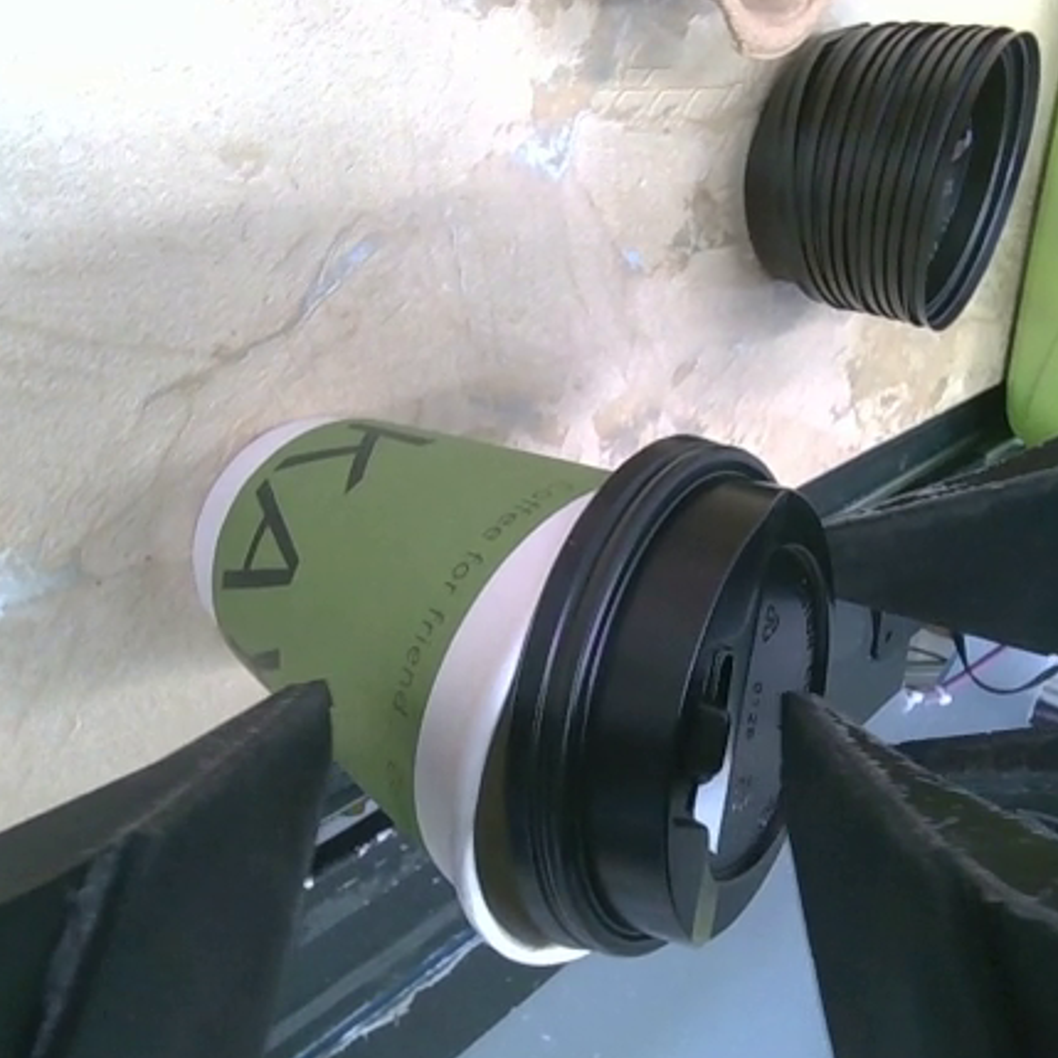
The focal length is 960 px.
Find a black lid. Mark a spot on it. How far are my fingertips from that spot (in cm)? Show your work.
Where the fingertips would meet: at (552, 704), depth ≈ 14.8 cm
Black lid: at (684, 605), depth ≈ 13.7 cm
Ahead = object depth - fingertip depth = 13.7 - 14.8 = -1.1 cm
Right of the fingertips ≈ 1.9 cm
Down from the fingertips ≈ -1.6 cm
Total distance = √(ahead² + right² + down²) = √((-1.1)² + 1.9² + (-1.6)²) = 2.7 cm
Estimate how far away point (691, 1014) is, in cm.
47.3
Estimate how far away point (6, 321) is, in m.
0.170
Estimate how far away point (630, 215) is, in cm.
28.1
